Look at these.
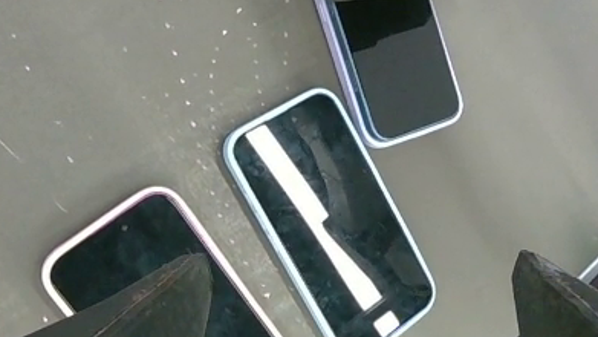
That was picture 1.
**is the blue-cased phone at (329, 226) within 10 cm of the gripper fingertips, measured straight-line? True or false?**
false

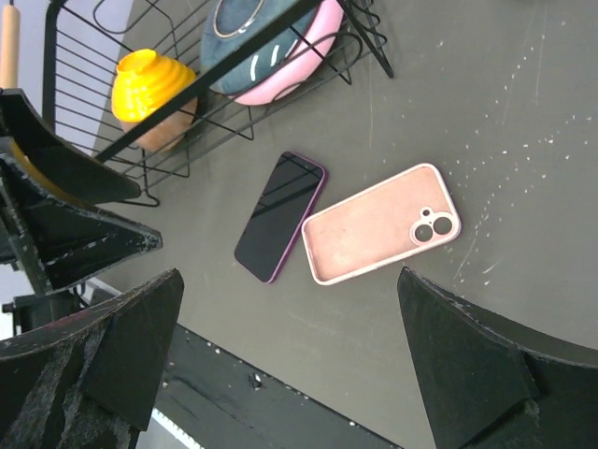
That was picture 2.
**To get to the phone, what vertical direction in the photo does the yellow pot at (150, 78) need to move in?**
down

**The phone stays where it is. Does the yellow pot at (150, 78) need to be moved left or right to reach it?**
right

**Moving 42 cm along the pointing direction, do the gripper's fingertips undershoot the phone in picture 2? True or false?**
false

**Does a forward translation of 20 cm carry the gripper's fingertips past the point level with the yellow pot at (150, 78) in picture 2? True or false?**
false

